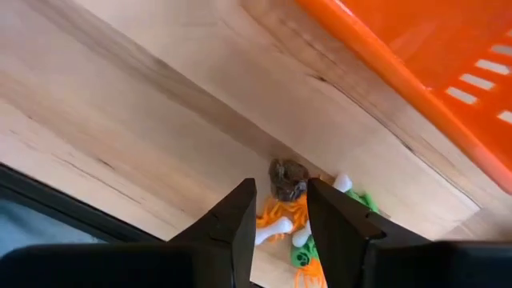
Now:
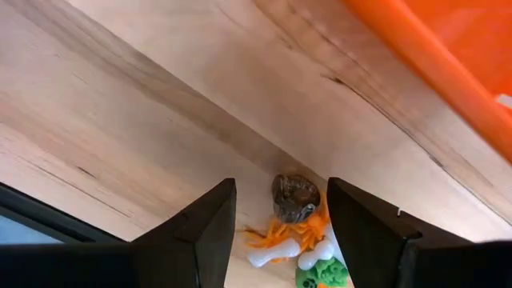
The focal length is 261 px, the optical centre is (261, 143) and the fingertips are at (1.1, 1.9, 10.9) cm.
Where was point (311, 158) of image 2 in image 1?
[301, 144]
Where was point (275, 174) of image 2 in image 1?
[271, 160]
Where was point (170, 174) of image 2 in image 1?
[178, 163]
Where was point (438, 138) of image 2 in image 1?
[407, 128]
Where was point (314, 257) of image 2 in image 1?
[305, 234]
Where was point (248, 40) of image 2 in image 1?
[247, 46]
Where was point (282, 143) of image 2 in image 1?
[277, 133]
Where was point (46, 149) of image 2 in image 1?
[71, 143]
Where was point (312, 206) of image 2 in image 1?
[303, 185]
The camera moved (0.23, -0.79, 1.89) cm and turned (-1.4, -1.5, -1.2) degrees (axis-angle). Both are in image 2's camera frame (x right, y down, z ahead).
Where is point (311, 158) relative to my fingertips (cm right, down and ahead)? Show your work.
In image 1: (301, 144)
Lens distortion: small
Corrected for the turn = (301, 144) rotated by (1.4, 1.5, 1.2) degrees = (308, 139)
Disparity in y = 139 - 158 = -19 px
Pixels from centre = 139 - 143 = -4 px
Depth = (focal length * move down - pixels from centre * move ahead) / disparity = (261 * (-0.79) - (-4) * 1.89) / (-19) = (-206.19 - (-7.56)) / (-19) = -198.63 / (-19) = 10.5 cm
Right of the camera = (x - centre x) * depth / focal length = (311 - 261) * 10.5 / 261 = 2.0 cm
Down from the camera = (y - centre y) * depth / focal length = (158 - 143) * 10.5 / 261 = 0.6 cm
From the fingertips = (right, down, depth) - fingertips = (2.0, 0.6, 10.5) - (1.1, 1.9, 10.9) = (0.9, -1.3, -0.4) cm
Would closing now pinch that exact spot? maybe
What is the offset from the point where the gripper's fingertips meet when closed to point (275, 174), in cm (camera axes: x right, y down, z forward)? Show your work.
In image 1: (271, 160)
Lens distortion: small
Corrected for the turn = (271, 160) rotated by (1.4, 1.5, 1.2) degrees = (278, 154)
Disparity in y = 154 - 174 = -20 px
Pixels from centre = 154 - 143 = 11 px
Depth = (focal length * move down - pixels from centre * move ahead) / disparity = (261 * (-0.79) - 11 * 1.89) / (-20) = (-206.19 - 20.79) / (-20) = -226.98 / (-20) = 11.3 cm
Right of the camera = (x - centre x) * depth / focal length = (275 - 261) * 11.3 / 261 = 0.6 cm
Down from the camera = (y - centre y) * depth / focal length = (174 - 143) * 11.3 / 261 = 1.3 cm
From the fingertips = (right, down, depth) - fingertips = (0.6, 1.3, 11.3) - (1.1, 1.9, 10.9) = (-0.5, -0.6, 0.4) cm
Would closing now pinch that exact spot? maybe
